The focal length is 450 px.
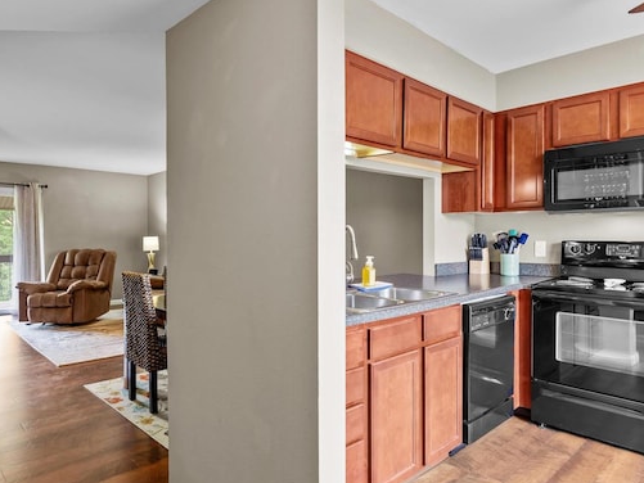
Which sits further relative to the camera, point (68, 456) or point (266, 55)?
point (68, 456)

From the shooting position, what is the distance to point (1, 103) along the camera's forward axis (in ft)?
12.8

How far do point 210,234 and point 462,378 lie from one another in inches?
62.8

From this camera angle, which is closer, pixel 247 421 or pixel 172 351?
pixel 247 421

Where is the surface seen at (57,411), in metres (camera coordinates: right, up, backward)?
(-1.91, -1.23, -3.14)

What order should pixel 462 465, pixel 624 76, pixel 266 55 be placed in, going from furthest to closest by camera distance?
pixel 624 76 → pixel 462 465 → pixel 266 55

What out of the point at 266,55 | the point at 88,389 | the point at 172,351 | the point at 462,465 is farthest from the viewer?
the point at 88,389

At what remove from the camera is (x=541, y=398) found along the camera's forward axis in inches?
116

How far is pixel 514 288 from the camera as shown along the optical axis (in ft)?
9.82

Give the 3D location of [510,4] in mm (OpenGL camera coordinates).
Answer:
(999, 1259, -2505)

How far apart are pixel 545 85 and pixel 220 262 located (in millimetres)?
2800

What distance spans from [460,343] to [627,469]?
1.07 m

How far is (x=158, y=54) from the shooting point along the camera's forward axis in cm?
298

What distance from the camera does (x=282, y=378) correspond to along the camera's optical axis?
5.11 feet

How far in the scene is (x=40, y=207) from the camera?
22.9 ft

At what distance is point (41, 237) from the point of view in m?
7.05

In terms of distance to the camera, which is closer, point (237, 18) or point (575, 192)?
point (237, 18)

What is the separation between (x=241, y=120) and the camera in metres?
1.70

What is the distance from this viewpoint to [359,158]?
9.25 ft

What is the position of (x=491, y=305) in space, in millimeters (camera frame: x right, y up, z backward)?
(986, -373, -2710)

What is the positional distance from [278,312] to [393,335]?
70cm

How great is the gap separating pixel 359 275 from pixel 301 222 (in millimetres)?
2001

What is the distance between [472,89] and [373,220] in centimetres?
115
